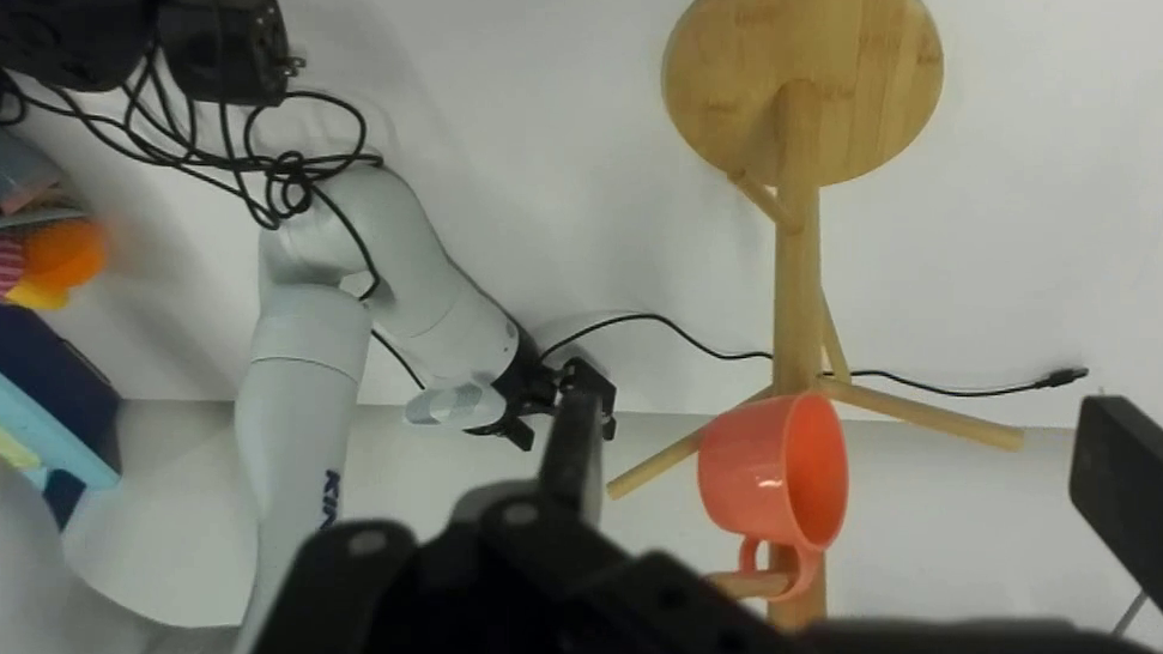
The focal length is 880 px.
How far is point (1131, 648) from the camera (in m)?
0.095
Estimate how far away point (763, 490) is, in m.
0.315
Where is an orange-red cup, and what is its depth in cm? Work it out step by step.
Position in the image: (774, 444)
Edges: (757, 402), (801, 591)
Size in pixels = √((801 − 757)² + (591 − 402)²) = 194 px
True size ≈ 7.1 cm
Distance from the camera = focal length × true size / size in pixels = 880 × 7.1 / 194 = 32.2 cm
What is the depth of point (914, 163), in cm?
58.5
